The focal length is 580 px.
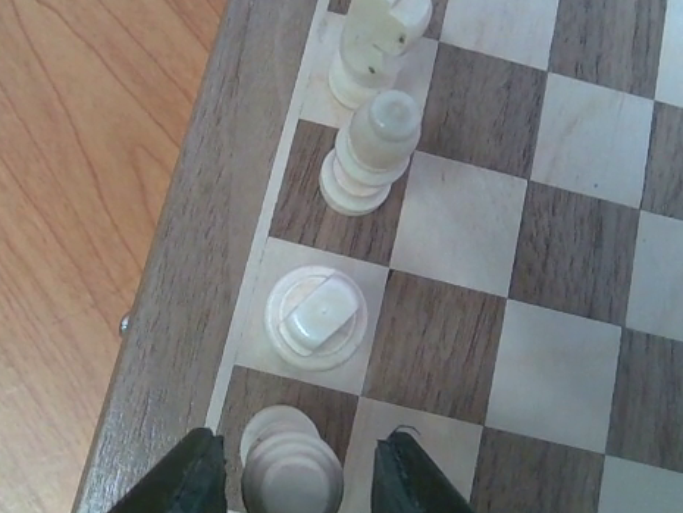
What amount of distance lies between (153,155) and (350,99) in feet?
0.193

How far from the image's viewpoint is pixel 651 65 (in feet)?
0.521

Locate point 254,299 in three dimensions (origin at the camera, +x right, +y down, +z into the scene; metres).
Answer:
(-0.020, 0.010, 0.133)

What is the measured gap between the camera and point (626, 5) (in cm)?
16.1

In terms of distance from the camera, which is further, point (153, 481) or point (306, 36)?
point (306, 36)

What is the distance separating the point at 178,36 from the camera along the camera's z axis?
166mm

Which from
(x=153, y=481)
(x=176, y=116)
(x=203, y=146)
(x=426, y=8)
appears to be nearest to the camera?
(x=153, y=481)

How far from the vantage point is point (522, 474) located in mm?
135

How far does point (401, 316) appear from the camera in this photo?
0.137 metres

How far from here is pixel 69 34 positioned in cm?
16.1

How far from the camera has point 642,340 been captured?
14.5 centimetres

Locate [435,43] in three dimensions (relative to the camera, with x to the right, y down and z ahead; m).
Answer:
(0.024, -0.055, 0.151)

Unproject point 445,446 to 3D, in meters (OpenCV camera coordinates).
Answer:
(0.024, 0.043, 0.133)

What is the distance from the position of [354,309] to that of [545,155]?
9.1 centimetres

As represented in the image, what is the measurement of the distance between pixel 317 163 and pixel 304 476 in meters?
0.079

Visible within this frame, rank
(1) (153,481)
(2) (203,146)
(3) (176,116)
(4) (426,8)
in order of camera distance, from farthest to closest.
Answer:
1. (3) (176,116)
2. (2) (203,146)
3. (4) (426,8)
4. (1) (153,481)

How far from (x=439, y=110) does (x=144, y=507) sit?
11.6 cm

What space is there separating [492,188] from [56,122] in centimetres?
12.0

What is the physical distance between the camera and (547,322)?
142mm

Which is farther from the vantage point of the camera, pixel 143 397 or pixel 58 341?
pixel 58 341

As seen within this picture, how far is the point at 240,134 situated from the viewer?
13.9 cm

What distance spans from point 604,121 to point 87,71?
142mm

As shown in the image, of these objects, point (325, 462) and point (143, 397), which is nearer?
point (325, 462)
